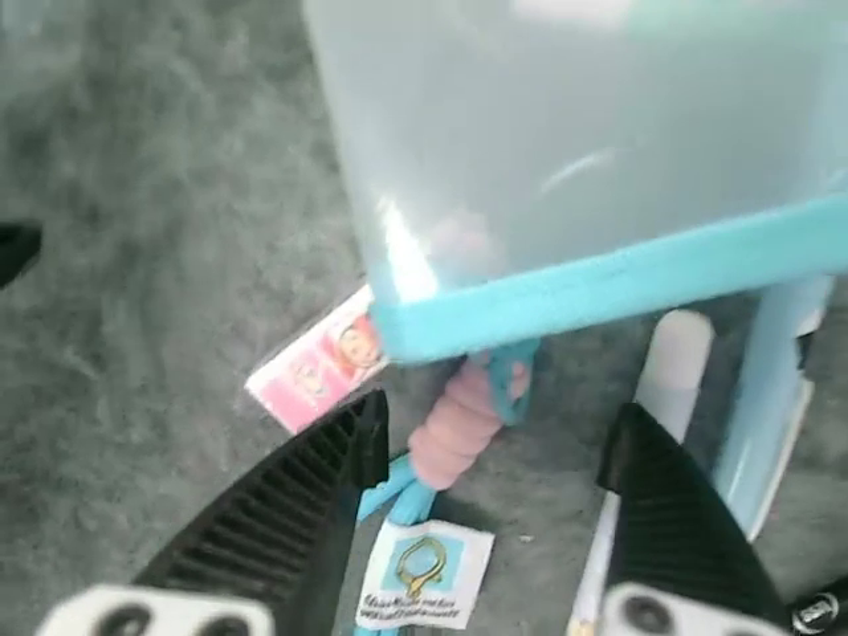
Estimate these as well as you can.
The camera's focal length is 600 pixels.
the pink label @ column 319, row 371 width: 1.5 centimetres
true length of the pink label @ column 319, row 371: 2.9 centimetres
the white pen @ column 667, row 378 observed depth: 13.7 centimetres
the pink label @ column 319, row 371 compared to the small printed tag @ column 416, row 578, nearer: The pink label
